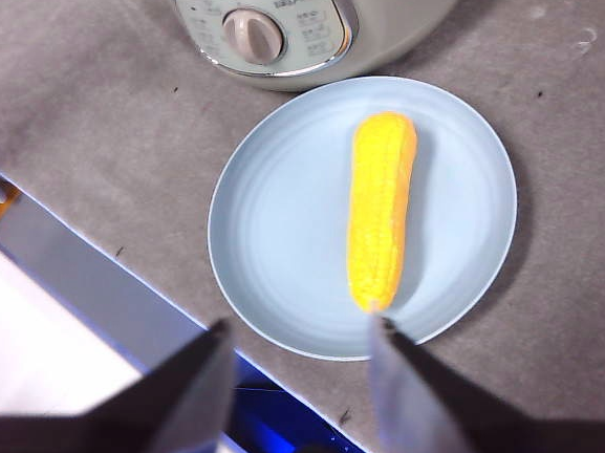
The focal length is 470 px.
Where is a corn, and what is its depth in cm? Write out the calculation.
Pixel: (385, 137)
Edge pixels: (374, 311), (387, 111)
Size in the image = √((387 − 374)² + (311 − 111)²) = 200 px
True size ≈ 12.9 cm
Distance = focal length × true size / size in the image = 470 × 12.9 / 200 = 30.3 cm
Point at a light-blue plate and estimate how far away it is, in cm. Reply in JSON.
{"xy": [280, 200], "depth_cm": 34.8}
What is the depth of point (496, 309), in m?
0.277
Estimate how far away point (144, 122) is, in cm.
42.8
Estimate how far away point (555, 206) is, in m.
0.291
